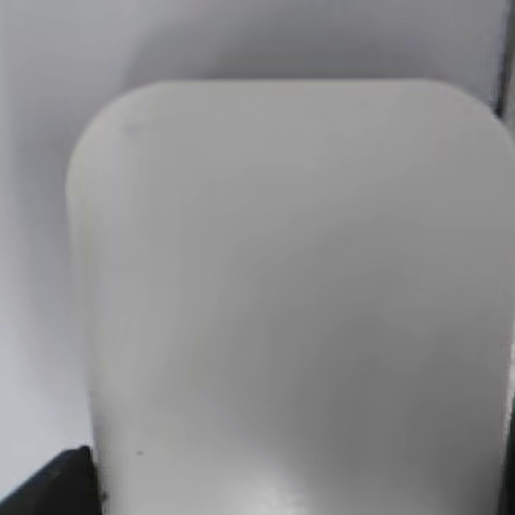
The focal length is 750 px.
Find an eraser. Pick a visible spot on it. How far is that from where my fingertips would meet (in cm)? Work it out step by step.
Where the fingertips would meet: pixel (301, 494), depth ≈ 12.1 cm
Eraser: pixel (297, 383), depth ≈ 10.6 cm
Forward = object depth - fingertip depth = 10.6 - 12.1 = -1.5 cm
Right of the fingertips ≈ 0.0 cm
Down from the fingertips ≈ -1.9 cm
Distance = √(forward² + right² + down²) = √((-1.5)² + 0.0² + (-1.9)²) = 2.4 cm
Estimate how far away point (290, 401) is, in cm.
10.6
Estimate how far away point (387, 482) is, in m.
0.111
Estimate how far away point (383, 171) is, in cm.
9.8
